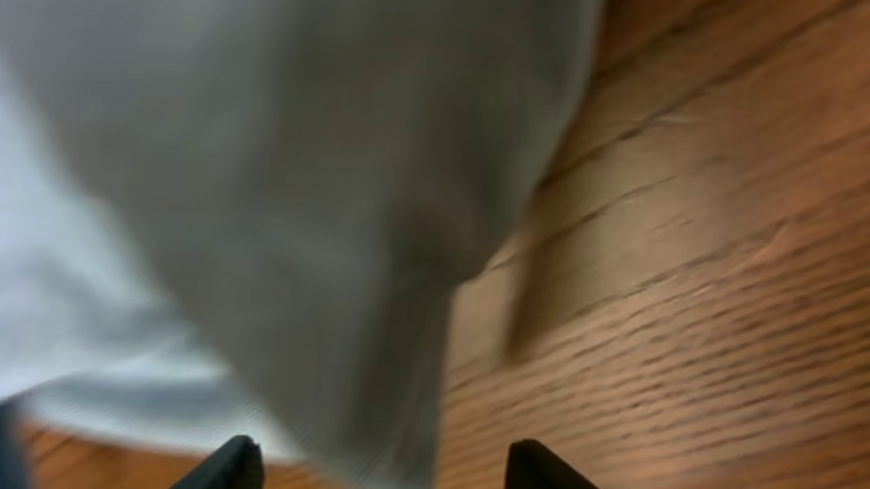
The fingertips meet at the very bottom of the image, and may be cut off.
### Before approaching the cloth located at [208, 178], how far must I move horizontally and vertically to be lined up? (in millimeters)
28 mm to the left, 51 mm up

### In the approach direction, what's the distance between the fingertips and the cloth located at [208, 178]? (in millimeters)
12 mm

